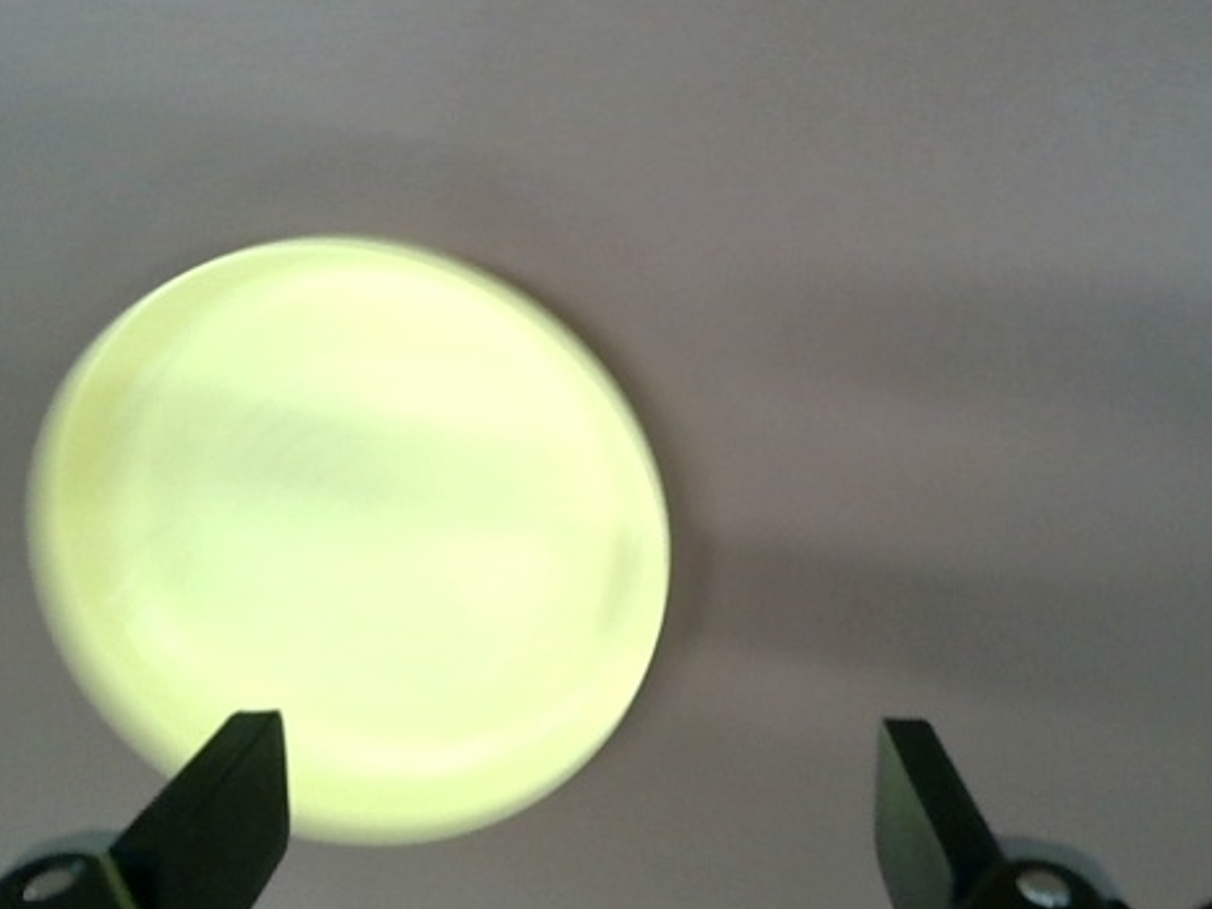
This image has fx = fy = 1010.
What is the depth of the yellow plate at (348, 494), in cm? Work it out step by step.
Actual size ≈ 18.7 cm
Edge pixels: (59, 398), (644, 669)
Size in pixels = sqrt((644 - 59)^2 + (669 - 398)^2) = 645 px
Depth = focal length * actual size / size in pixels = 1010 * 18.7 / 645 = 29.3 cm
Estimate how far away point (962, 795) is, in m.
0.125
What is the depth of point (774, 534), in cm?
30.5
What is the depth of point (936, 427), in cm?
29.5
